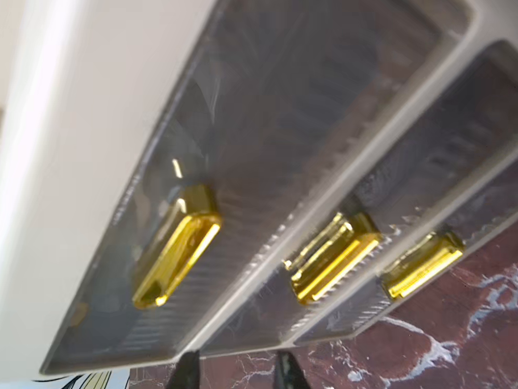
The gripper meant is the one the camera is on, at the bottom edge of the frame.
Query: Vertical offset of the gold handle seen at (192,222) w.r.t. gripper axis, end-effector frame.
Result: Up by 31 millimetres.
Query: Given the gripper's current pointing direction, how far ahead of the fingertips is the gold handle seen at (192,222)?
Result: ~20 millimetres.
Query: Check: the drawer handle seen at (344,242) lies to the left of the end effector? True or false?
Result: False.
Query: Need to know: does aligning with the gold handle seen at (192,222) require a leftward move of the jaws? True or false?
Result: True.
